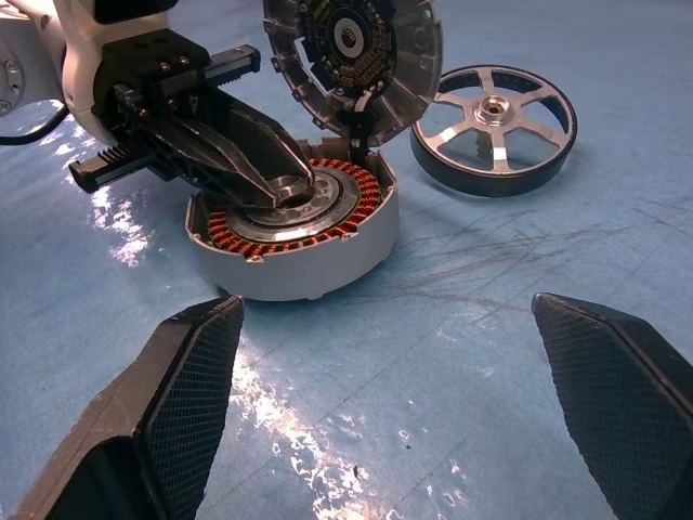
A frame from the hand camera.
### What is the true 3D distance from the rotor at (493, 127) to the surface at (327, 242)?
It's about 12.0 centimetres.

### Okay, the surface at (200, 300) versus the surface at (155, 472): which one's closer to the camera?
I'd say the surface at (155, 472).

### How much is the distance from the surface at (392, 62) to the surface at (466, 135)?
Around 10.5 centimetres, point to point.

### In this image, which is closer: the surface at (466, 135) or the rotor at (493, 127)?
The rotor at (493, 127) sits closer.

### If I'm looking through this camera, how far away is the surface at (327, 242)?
Roughly 15.7 centimetres from the viewpoint.

